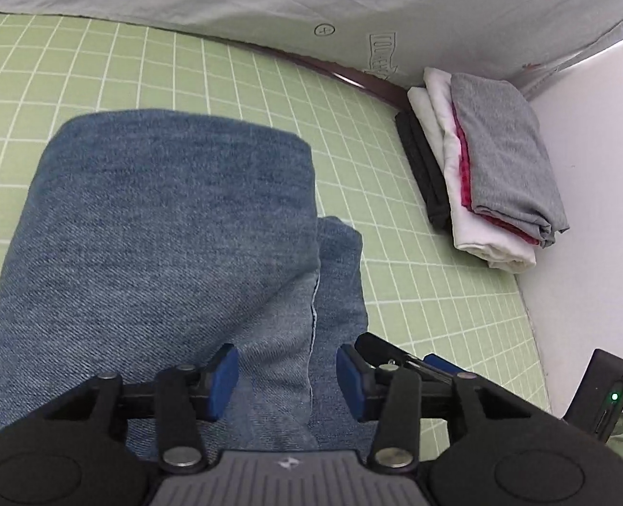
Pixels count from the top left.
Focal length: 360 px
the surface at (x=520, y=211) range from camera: 43.4cm
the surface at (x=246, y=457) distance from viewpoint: 5.9cm
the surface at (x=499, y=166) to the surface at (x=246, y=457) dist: 49.8cm
